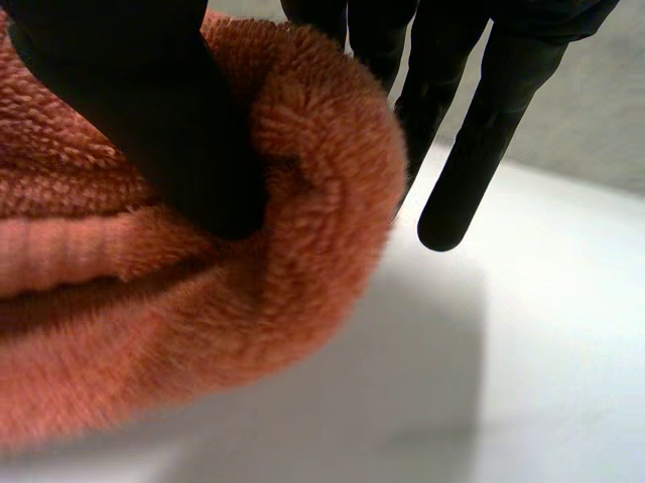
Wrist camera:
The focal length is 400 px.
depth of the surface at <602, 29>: 45.8 cm
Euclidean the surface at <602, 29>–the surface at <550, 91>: 7.8 cm
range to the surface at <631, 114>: 47.4 cm
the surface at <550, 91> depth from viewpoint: 49.9 cm
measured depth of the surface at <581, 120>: 49.7 cm
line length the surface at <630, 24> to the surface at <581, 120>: 10.8 cm
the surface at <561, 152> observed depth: 51.8 cm
